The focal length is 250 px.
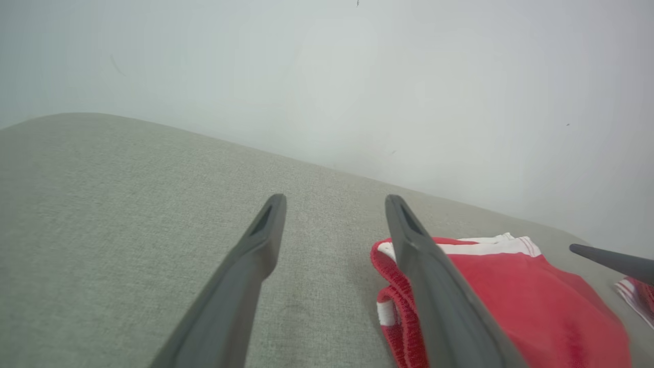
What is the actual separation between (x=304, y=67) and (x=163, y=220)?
1.278ft

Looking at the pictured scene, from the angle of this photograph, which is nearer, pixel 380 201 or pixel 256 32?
pixel 380 201

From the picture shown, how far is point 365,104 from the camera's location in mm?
516

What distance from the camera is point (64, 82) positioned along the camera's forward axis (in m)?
0.45

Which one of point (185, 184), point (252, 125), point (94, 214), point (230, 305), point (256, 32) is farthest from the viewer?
point (252, 125)

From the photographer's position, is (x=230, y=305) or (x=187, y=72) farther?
(x=187, y=72)

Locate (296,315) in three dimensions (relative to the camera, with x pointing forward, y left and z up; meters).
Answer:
(0.176, 0.022, -0.088)

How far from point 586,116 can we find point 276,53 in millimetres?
739

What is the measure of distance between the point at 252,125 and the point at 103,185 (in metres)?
0.34

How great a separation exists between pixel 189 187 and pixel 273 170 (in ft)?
0.36

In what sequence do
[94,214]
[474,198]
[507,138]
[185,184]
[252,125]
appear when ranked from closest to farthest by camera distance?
[94,214], [185,184], [252,125], [507,138], [474,198]

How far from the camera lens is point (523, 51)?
0.48 meters

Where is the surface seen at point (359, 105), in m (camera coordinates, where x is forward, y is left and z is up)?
(0.516, -0.070, 0.189)

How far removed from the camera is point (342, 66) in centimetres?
47.4

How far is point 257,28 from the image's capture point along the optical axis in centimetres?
43.1

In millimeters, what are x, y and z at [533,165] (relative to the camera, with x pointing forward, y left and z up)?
(626, -546, 77)

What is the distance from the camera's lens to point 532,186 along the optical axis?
66.3 centimetres

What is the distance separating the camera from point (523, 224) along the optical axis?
470mm

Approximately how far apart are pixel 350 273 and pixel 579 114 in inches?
28.63

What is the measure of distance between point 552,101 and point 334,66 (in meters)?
0.51

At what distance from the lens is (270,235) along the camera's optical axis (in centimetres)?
8.4

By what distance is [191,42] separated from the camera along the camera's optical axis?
43.4cm

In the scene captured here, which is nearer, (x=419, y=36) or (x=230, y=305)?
(x=230, y=305)
